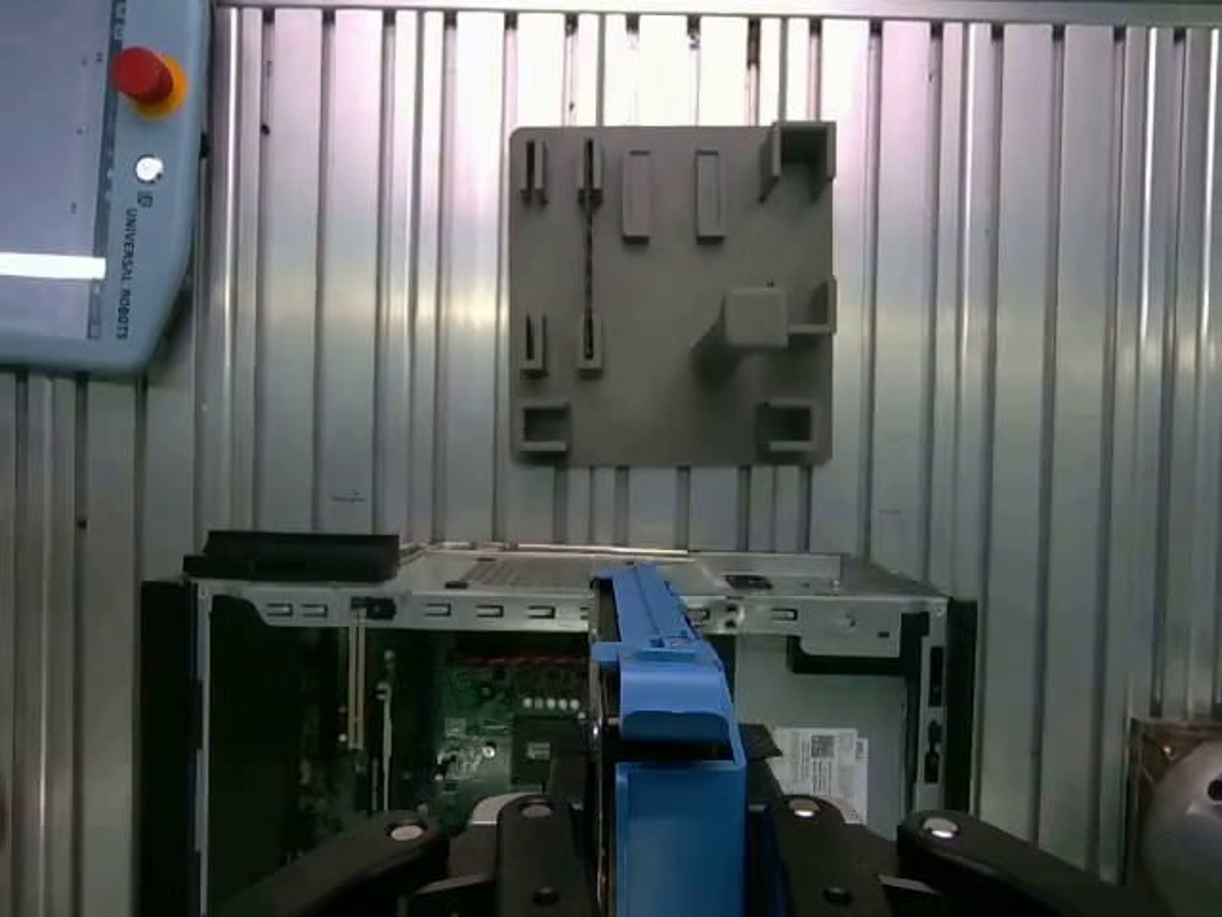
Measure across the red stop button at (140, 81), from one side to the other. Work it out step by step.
Actual size ≈ 2.9 cm
Edge pixels: (132, 99), (154, 54)
Size in the image = √((154 − 132)² + (99 − 54)²) = 50 px
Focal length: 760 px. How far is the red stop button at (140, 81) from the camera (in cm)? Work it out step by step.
Depth = focal length × actual size / size in the image = 760 × 2.9 / 50 = 44.1 cm
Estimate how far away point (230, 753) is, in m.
0.36
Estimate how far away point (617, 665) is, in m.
0.15
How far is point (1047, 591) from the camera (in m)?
0.49
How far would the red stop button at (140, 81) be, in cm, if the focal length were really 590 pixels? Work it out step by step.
Depth = focal length × actual size / size in the image = 590 × 2.9 / 50 = 34.2 cm
